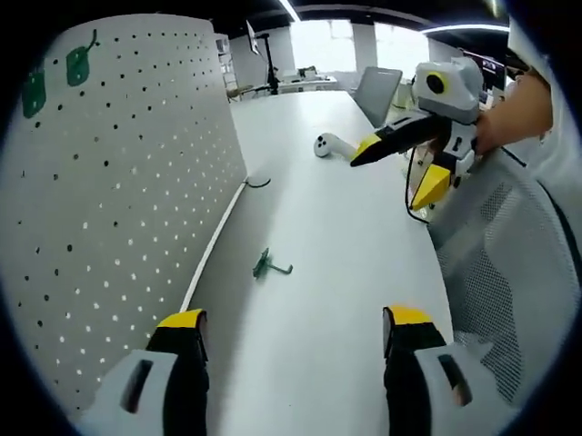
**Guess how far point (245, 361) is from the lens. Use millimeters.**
About 170 mm.

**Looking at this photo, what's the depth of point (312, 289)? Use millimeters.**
It's about 228 mm away.

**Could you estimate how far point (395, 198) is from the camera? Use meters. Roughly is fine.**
Depth: 0.33 m.

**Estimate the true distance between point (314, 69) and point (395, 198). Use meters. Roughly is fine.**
Just about 3.98 m.

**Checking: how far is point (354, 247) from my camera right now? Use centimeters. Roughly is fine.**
Maybe 26 cm.

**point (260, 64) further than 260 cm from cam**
Yes

